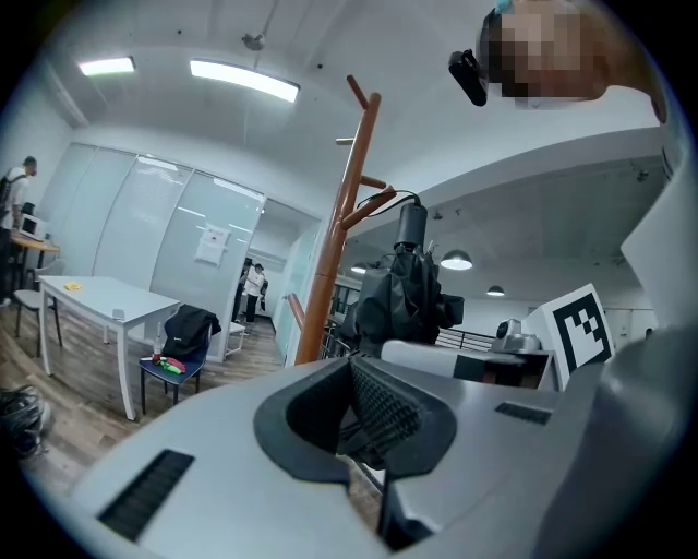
Question: For pixel <383, 174> and pixel <362, 147>, which is farther from the camera?
Answer: pixel <383, 174>

Question: Say which is more distant from the camera: pixel <279, 351> or pixel <220, 223>.
Answer: pixel <279, 351>

Question: the depth at pixel <412, 141>? A rough figure will do. Spell it out.
Answer: five feet

